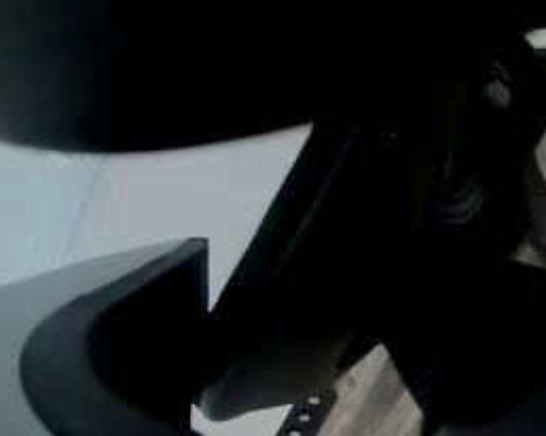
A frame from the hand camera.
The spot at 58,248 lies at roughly 0.67 meters from the camera.
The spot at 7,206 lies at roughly 0.57 meters from the camera.
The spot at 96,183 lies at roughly 0.66 meters from the camera.
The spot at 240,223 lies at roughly 0.56 meters from the camera.
